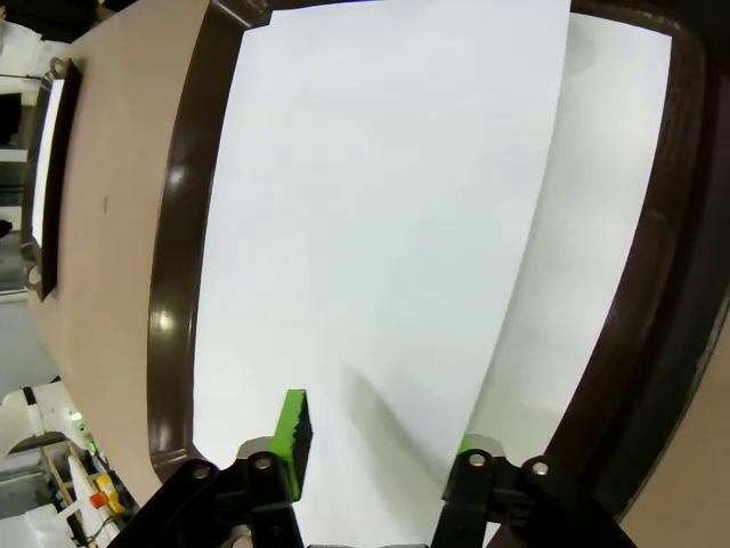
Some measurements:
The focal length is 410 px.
(1) Need the closer of pixel [13, 281] and the top sheet near [376, 216] to the camera. Tell me briefly.
Solution: The top sheet near [376, 216].
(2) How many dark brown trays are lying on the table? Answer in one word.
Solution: Two
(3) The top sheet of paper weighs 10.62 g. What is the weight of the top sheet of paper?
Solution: 10.62 g
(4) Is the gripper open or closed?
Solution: It is open
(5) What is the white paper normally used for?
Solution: It is normally used for writing, drawing or printing on.
